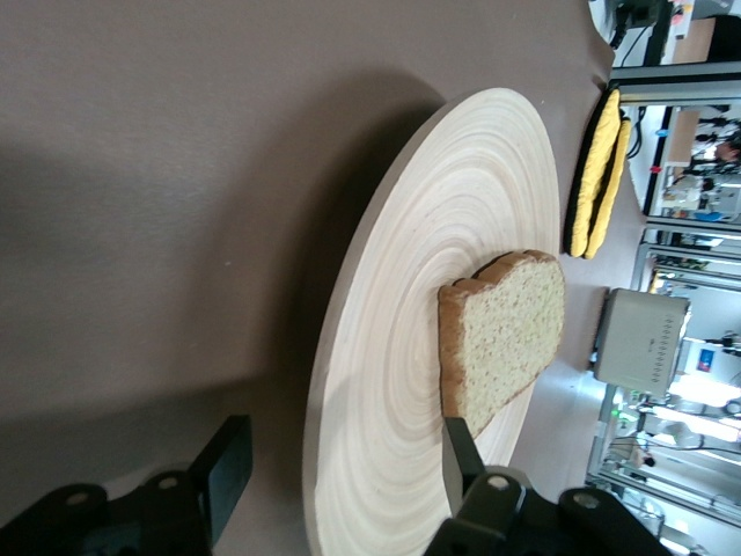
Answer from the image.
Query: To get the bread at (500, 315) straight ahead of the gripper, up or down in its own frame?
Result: Up
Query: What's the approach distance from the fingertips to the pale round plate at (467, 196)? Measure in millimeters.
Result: 117 millimeters
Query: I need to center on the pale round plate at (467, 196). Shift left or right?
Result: Right
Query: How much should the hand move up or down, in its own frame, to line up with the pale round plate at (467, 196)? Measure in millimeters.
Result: 105 millimeters up
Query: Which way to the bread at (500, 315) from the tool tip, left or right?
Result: Right
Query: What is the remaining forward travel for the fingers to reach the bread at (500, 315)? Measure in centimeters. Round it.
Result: 16 centimeters
